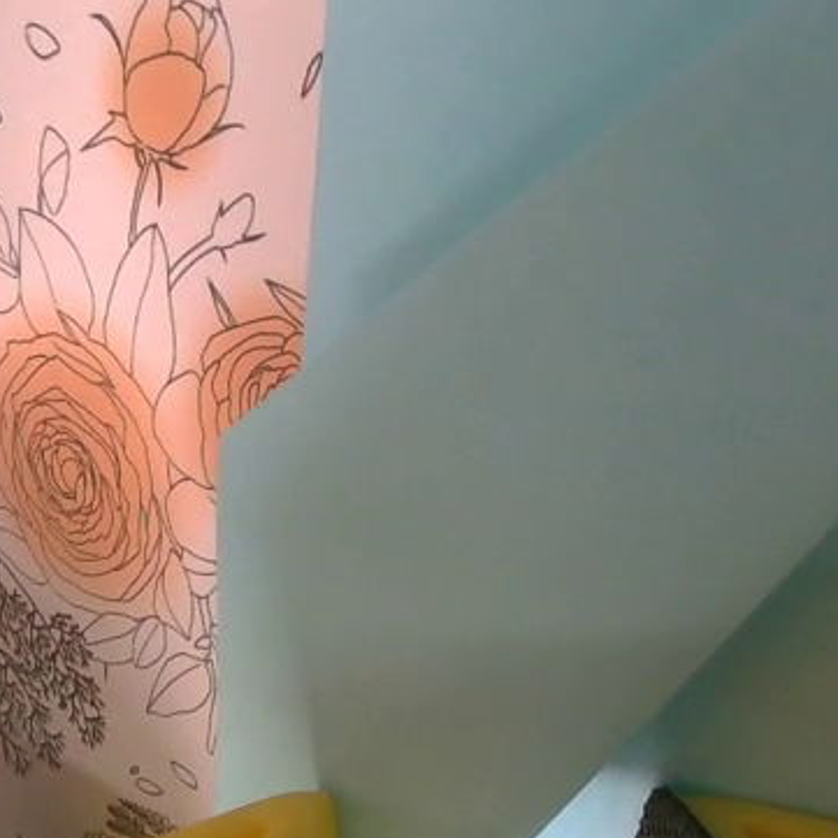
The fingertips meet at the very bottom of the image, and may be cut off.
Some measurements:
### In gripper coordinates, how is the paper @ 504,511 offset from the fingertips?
left 0.1cm; up 3.7cm; back 0.0cm

